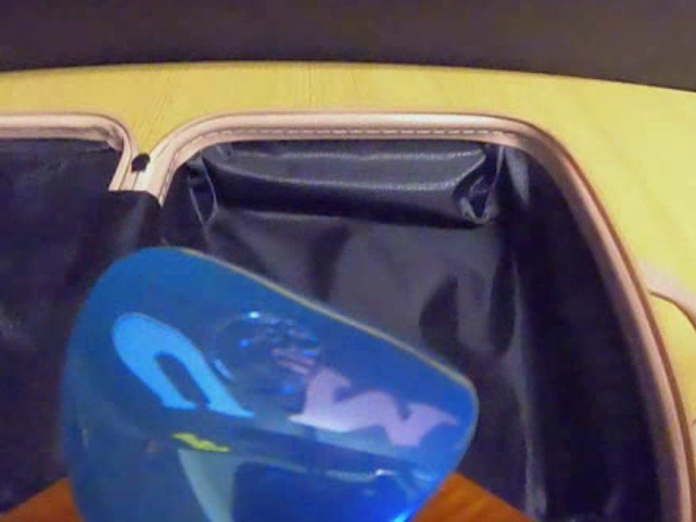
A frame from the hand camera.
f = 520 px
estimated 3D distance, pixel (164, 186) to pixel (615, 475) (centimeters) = 26.3
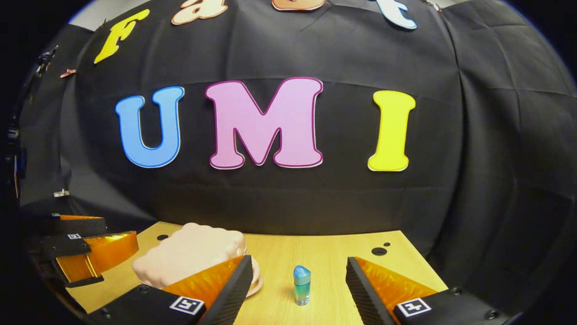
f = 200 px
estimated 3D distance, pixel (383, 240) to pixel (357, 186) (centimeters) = 27.1
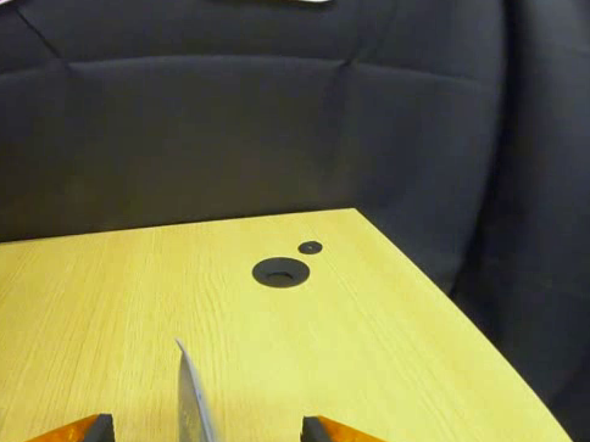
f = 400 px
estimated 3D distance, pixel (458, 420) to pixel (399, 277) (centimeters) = 18.7
